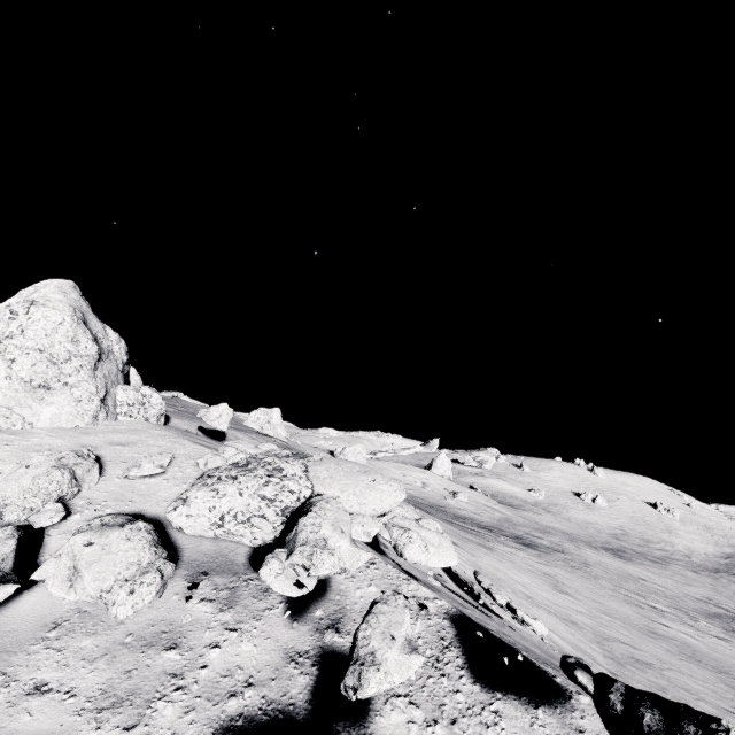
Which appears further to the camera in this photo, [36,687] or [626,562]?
[626,562]

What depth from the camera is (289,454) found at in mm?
5875

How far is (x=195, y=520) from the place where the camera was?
4.03 meters

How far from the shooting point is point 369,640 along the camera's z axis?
2.19m

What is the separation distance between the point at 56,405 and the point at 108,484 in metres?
2.23

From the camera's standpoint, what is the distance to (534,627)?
4578mm

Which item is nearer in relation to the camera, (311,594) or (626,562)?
(311,594)

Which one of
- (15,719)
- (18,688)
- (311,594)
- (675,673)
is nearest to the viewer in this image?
(15,719)

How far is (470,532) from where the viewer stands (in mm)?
22547

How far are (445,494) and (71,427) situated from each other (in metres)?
36.8

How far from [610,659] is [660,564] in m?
58.6

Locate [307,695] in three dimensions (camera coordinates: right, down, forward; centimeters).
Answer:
(-46, 250, 280)

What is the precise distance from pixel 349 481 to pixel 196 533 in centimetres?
198

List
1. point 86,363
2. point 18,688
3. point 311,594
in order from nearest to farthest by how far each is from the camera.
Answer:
point 18,688
point 311,594
point 86,363

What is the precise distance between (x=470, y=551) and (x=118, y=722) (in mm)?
13898

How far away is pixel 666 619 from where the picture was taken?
20.2 metres

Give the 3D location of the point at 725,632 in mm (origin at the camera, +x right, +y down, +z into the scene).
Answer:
(22632, 16747, 23250)

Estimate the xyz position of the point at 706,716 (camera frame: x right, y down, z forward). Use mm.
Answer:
(1837, 1887, 1989)

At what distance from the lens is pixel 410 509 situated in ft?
22.2

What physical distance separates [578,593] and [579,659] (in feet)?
63.6

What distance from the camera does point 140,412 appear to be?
7.24m

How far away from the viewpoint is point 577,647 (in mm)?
8500
